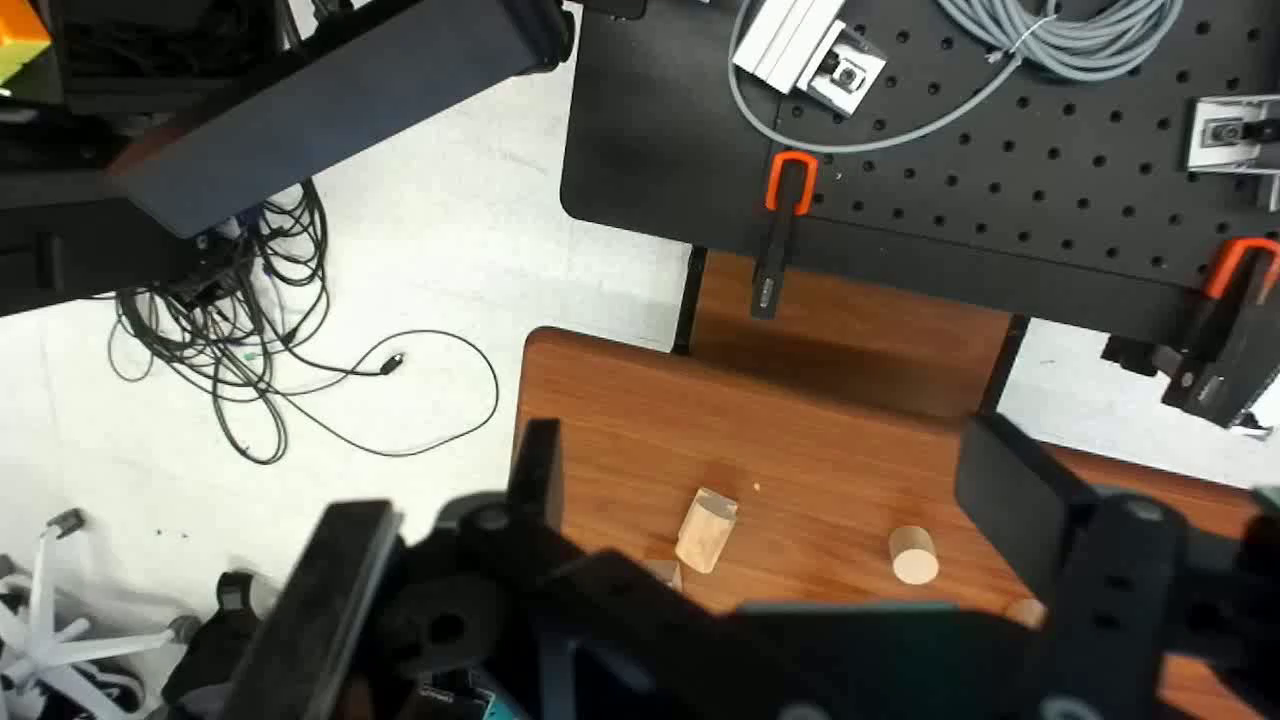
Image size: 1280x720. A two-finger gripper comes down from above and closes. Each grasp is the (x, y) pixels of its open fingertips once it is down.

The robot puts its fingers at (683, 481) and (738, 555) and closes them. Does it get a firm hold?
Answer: Yes

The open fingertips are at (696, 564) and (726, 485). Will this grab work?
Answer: Yes

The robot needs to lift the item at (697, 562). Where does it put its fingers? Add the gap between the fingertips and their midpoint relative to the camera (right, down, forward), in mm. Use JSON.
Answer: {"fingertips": [[674, 509], [739, 538]], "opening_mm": 54, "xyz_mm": [50, 124, 559]}

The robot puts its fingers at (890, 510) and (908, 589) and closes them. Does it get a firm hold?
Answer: Yes

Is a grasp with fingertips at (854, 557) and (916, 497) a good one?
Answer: No

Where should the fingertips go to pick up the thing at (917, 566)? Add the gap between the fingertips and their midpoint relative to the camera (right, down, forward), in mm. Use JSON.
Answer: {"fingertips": [[875, 552], [948, 545]], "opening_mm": 50, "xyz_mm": [194, 135, 526]}

